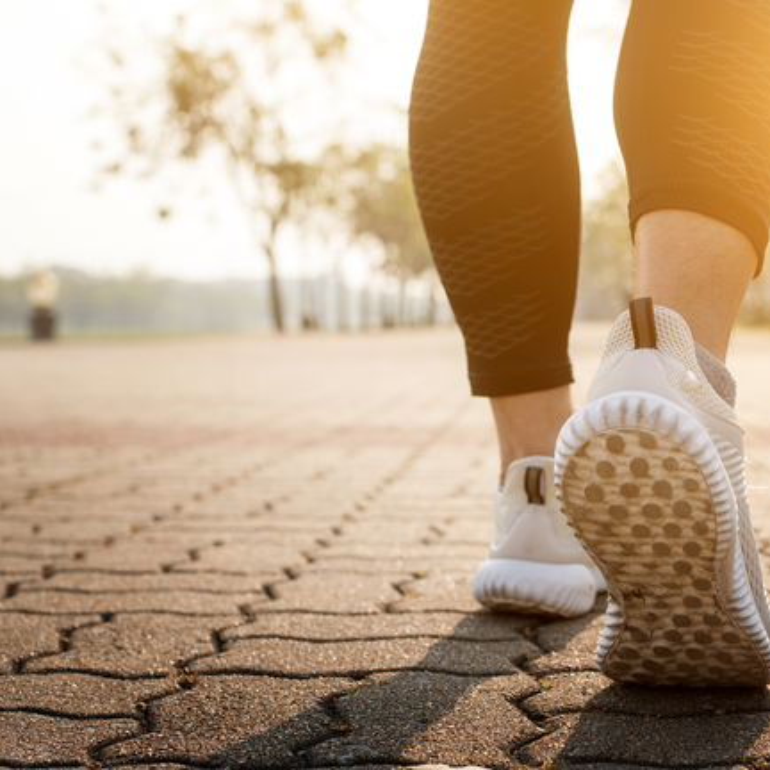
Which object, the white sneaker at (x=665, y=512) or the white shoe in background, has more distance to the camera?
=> the white shoe in background
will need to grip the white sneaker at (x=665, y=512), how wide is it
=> approximately 9 centimeters
